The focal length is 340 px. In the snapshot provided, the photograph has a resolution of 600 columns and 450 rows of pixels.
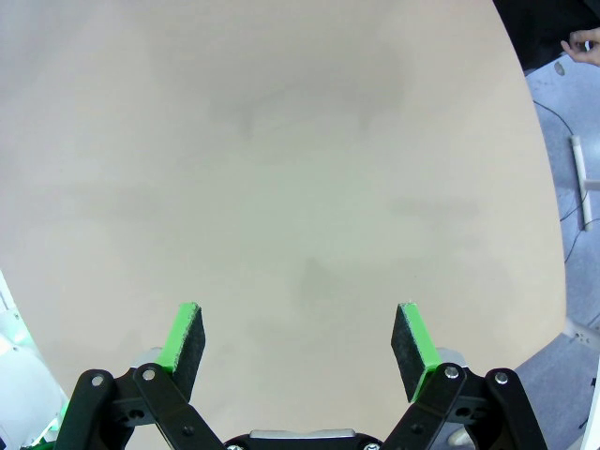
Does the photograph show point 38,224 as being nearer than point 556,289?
Yes

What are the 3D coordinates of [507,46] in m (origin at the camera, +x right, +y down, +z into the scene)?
(0.230, -0.206, 0.287)

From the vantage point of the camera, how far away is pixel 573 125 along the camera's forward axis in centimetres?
126.4

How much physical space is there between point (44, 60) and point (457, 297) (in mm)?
477

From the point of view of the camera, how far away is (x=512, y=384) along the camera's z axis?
0.266 ft

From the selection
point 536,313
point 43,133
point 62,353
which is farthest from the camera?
point 536,313

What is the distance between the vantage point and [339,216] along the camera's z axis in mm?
289

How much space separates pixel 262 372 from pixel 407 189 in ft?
0.71

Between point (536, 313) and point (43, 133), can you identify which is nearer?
point (43, 133)

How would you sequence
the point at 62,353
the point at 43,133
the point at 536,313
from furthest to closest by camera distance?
the point at 536,313
the point at 62,353
the point at 43,133

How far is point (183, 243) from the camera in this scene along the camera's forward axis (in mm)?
275

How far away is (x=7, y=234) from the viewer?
248 mm

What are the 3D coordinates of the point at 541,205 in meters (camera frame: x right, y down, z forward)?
(0.274, -0.029, 0.317)

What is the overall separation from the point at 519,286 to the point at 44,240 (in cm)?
50.0

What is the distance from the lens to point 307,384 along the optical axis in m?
0.31

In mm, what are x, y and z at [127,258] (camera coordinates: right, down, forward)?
(-152, 23, 270)

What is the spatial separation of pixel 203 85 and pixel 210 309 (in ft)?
0.63

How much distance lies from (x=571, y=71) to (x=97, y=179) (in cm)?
203.5

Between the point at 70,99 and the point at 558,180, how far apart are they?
1.79 m

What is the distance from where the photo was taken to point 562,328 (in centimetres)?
35.4

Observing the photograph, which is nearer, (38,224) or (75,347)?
(38,224)

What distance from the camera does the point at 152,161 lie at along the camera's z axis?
261 mm

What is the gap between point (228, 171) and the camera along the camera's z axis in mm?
271
